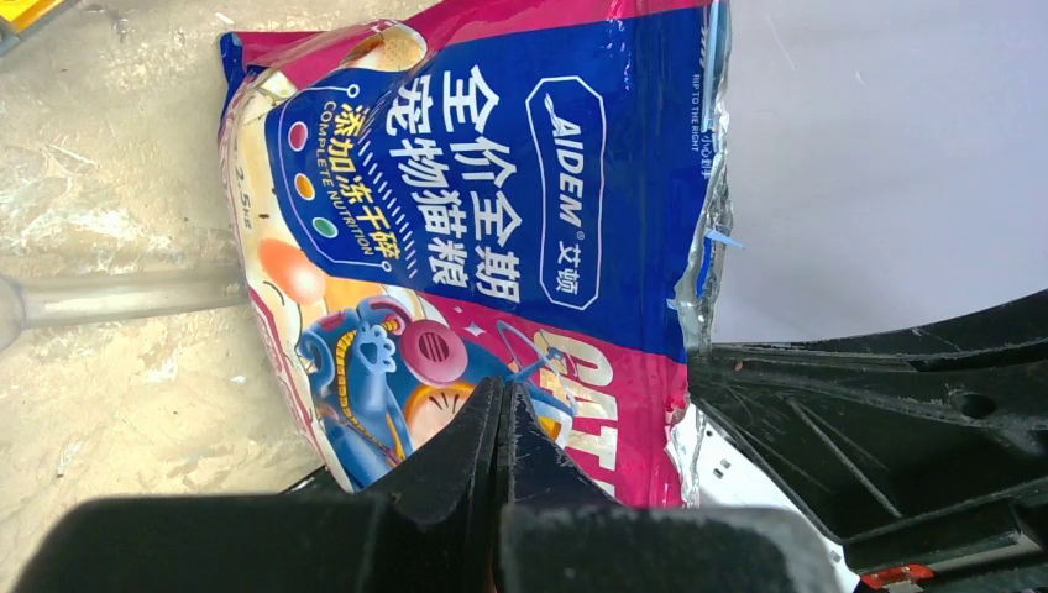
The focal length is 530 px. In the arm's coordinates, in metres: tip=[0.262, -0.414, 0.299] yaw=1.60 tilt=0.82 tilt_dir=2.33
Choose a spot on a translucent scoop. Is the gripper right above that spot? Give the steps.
Translucent scoop: pixel (59, 302)
Where the gripper would land: (325, 275)
Gap right in the picture ≈ -0.106 m
Gap up in the picture ≈ -0.028 m
Picture right, in the arm's axes = (cos(yaw), sin(yaw)) = (cos(1.60), sin(1.60)) = (-0.029, 1.000)
Picture up, in the arm's axes = (-sin(yaw), cos(yaw)) = (-1.000, -0.029)
Move = gap right × picture right + gap up × picture up = -0.106 × (-0.029, 1.000) + (-0.028) × (-1.000, -0.029) = (0.031, -0.105) m
Goal = tip + move = (0.262, -0.414) + (0.031, -0.105) = (0.293, -0.519) m
Length of the move = √(0.031² + (-0.105)²) = 0.109 m
Lined up (within 0.02 m)? 0.109 ≥ 0.02, so no
